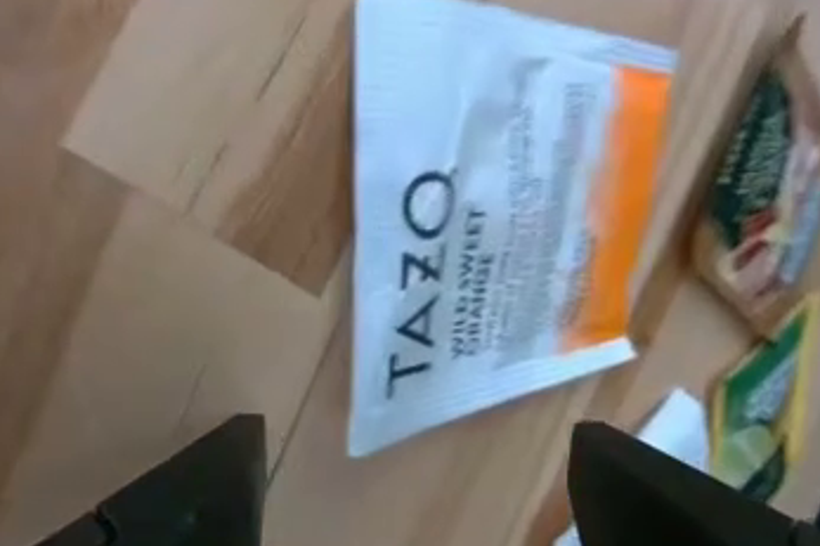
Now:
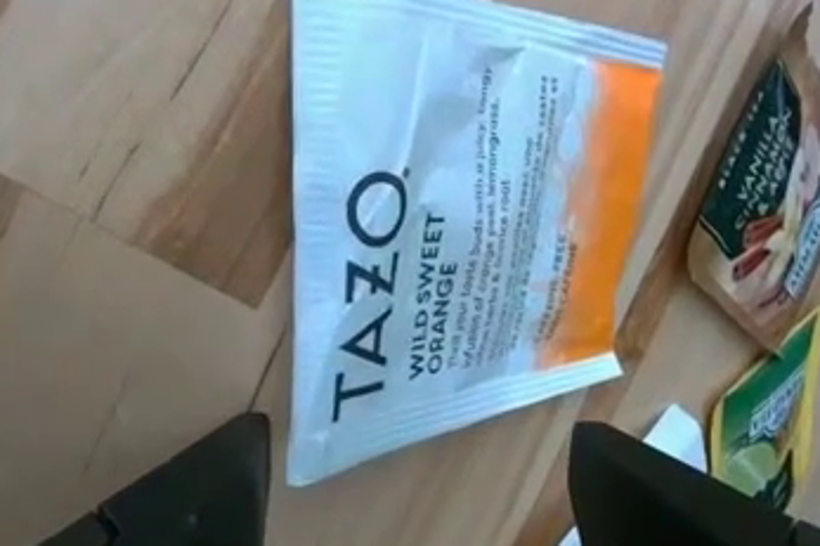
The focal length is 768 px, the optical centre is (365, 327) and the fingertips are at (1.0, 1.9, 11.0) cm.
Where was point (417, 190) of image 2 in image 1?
[462, 187]
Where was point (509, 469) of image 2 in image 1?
[533, 446]
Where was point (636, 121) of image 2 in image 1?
[649, 123]
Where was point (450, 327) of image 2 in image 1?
[486, 312]
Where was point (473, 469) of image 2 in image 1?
[503, 444]
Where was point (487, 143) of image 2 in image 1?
[521, 144]
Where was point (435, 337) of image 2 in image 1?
[473, 321]
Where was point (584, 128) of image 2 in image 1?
[605, 130]
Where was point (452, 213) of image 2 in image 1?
[491, 209]
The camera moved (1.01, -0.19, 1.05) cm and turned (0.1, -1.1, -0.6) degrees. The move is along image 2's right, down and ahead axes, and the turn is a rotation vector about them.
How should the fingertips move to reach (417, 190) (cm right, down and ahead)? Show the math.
In image 1: (462, 187)
Lens distortion: small
Without the rotation = (462, 187) rotated by (-0.1, 1.1, 0.6) degrees = (478, 189)
Disparity in x = 478 - 417 = 61 px
Pixels from centre = 478 - 365 = 113 px
Depth = (focal length * move right - pixels from centre * move ahead) / disparity = (768 * 1.01 - 113 * 1.05) / 61 = (775.68 - 118.65) / 61 = 657.03 / 61 = 10.8 cm
Right of the camera = (x - centre x) * depth / focal length = (417 - 365) * 10.8 / 768 = 0.7 cm
Down from the camera = (y - centre y) * depth / focal length = (190 - 327) * 10.8 / 768 = -1.9 cm
Offset = (right, down, depth) - fingertips = (0.7, -1.9, 10.8) - (1.0, 1.9, 11.0) = (-0.3, -3.8, -0.2) cm
Between the fingers? no
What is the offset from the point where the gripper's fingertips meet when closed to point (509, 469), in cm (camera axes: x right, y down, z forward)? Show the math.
In image 1: (533, 446)
Lens distortion: small
Without the rotation = (533, 446) rotated by (-0.1, 1.1, 0.6) degrees = (547, 450)
Disparity in x = 547 - 509 = 38 px
Pixels from centre = 547 - 365 = 182 px
Depth = (focal length * move right - pixels from centre * move ahead) / disparity = (768 * 1.01 - 182 * 1.05) / 38 = (775.68 - 191.1) / 38 = 584.58 / 38 = 15.4 cm
Right of the camera = (x - centre x) * depth / focal length = (509 - 365) * 15.4 / 768 = 2.9 cm
Down from the camera = (y - centre y) * depth / focal length = (469 - 327) * 15.4 / 768 = 2.8 cm
Offset = (right, down, depth) - fingertips = (2.9, 2.8, 15.4) - (1.0, 1.9, 11.0) = (1.9, 0.9, 4.4) cm
Between the fingers? no
